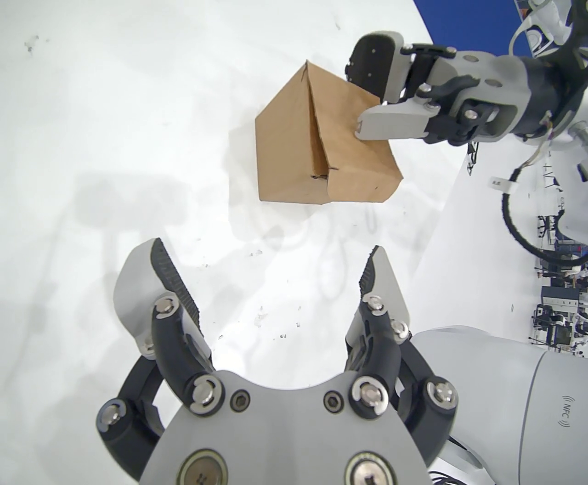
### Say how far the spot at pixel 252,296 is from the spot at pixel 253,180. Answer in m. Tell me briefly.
Best guess: 0.111 meters.

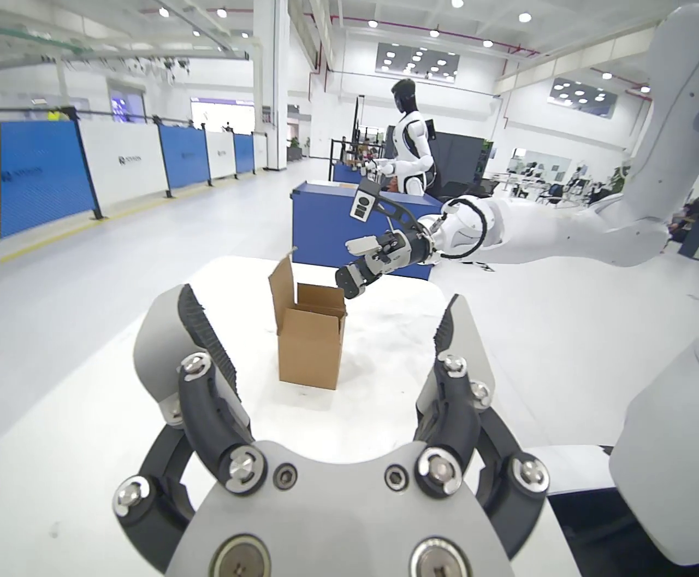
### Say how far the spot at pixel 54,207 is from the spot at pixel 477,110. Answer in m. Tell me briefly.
Best guess: 8.857 meters.

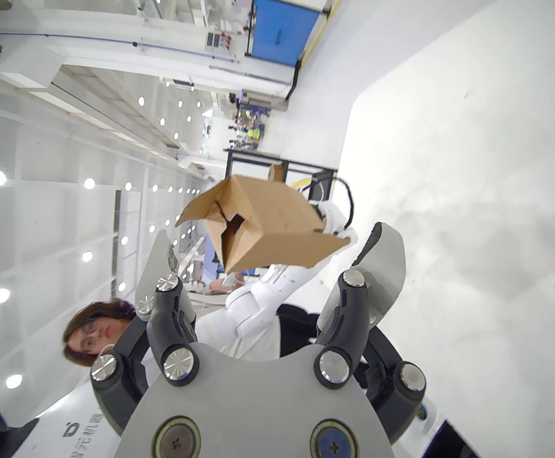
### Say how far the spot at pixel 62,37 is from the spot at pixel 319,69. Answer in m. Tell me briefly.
Best guess: 3.550 meters.

